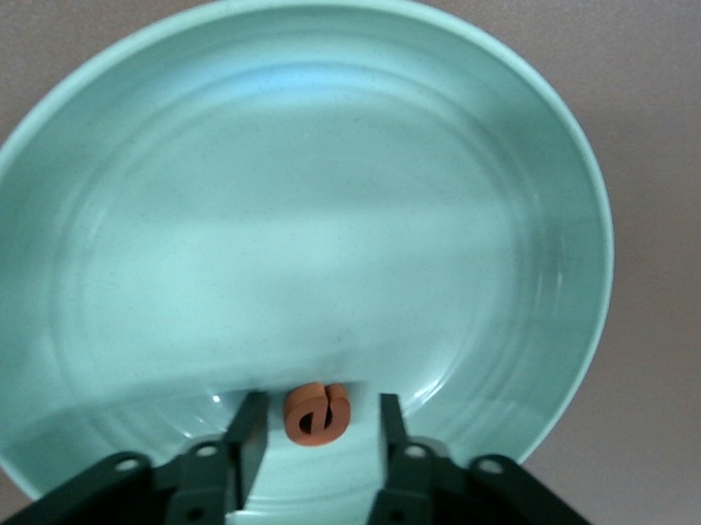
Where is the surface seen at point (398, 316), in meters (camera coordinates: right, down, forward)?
(0.017, 0.020, 0.158)

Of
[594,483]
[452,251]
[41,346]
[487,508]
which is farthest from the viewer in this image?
[594,483]

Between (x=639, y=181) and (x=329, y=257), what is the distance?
0.129 meters

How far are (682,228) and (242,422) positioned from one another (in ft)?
0.645

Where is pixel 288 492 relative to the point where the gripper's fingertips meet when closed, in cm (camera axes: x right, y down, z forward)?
(-1.5, 3.3, 0.7)

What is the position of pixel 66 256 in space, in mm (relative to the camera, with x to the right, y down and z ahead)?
(-79, -2, 116)

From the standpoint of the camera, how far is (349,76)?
0.385 feet

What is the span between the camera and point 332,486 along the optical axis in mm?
175

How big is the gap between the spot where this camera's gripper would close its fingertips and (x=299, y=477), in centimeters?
2.9

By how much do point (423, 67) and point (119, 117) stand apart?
80 mm

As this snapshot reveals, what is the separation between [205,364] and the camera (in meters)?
0.145

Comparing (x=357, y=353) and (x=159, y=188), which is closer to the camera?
(x=159, y=188)

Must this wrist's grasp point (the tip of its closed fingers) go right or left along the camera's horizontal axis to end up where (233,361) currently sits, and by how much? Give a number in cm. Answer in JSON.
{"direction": "left", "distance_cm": 3.1}

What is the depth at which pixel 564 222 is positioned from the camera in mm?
145

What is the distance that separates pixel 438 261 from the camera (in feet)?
0.501

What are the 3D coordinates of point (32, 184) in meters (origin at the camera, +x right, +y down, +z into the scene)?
(-0.077, -0.019, 0.100)

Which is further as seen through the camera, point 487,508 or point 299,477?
point 299,477

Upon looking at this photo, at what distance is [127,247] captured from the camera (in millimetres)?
123

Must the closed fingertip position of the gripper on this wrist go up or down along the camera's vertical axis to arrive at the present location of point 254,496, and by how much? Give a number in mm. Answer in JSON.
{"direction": "down", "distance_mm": 33}

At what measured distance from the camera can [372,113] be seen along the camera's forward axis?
12.5 centimetres

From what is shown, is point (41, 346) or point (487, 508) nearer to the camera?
point (487, 508)

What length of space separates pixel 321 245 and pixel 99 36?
3.29 inches

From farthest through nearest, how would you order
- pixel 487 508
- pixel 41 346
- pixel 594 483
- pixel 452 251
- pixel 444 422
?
pixel 594 483 → pixel 444 422 → pixel 452 251 → pixel 41 346 → pixel 487 508

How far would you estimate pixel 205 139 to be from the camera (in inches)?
4.63

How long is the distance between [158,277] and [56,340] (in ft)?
0.109

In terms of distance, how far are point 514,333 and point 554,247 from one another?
1.49 inches

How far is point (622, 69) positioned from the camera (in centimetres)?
14.9
